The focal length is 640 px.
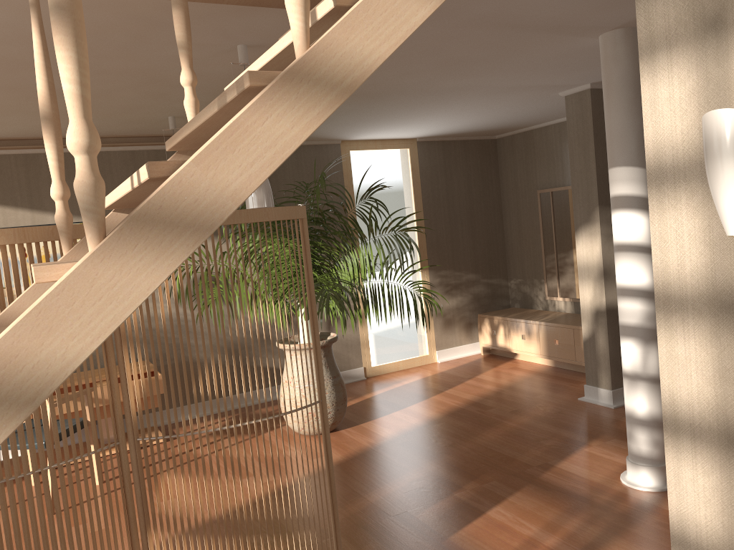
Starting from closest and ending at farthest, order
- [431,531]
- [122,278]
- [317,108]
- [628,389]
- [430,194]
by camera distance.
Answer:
[122,278] < [317,108] < [431,531] < [628,389] < [430,194]

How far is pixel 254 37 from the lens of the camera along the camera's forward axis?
3.01 m

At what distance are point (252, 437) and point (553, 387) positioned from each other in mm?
2555

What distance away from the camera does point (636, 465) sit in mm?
3415

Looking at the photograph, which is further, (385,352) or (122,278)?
(385,352)

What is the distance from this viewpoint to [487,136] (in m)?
7.10

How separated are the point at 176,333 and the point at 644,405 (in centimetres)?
384

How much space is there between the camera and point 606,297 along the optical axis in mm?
4747

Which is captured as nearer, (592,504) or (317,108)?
(317,108)

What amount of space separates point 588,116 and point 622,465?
2479mm

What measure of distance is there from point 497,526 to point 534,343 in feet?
10.8

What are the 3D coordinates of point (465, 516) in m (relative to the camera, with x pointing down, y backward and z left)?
(1.25, -3.27, -0.51)

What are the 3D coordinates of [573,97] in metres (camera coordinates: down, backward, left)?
(-1.33, -4.77, -1.55)

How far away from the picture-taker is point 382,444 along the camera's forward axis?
176 inches

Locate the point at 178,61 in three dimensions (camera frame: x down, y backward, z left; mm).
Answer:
(-1104, -3290, 974)

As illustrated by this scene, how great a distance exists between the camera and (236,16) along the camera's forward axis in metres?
2.71

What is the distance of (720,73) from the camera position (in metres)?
1.49

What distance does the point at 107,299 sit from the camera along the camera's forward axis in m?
1.07

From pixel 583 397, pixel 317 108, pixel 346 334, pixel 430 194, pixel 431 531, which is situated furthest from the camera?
pixel 430 194

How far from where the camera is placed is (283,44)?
1610mm

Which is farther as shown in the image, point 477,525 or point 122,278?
point 477,525

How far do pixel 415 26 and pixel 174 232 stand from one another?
2.20 ft

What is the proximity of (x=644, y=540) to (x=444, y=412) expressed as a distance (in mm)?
2274
